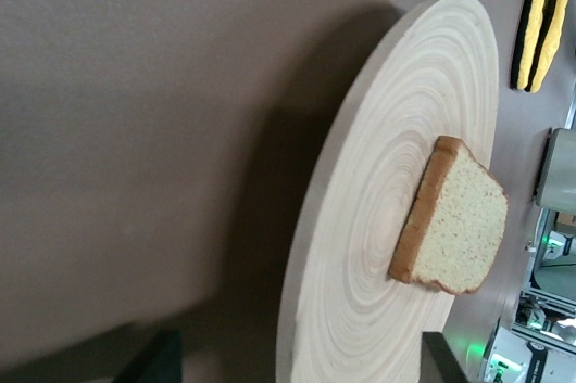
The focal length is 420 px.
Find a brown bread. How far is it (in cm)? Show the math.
Pixel: (455, 227)
Edge pixels: (431, 288), (479, 163)
Apparent span = √((479 − 431)² + (288 − 163)²) = 134 px
True span ≈ 10.8 cm
Depth = focal length × true span ÷ apparent span = 420 × 10.8 ÷ 134 = 33.9 cm
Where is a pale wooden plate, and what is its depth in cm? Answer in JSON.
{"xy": [390, 243], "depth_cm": 29.5}
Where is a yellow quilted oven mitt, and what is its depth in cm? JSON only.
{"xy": [548, 4], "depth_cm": 58.9}
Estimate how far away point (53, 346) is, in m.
0.119
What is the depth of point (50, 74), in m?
0.100
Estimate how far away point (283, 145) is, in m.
0.187
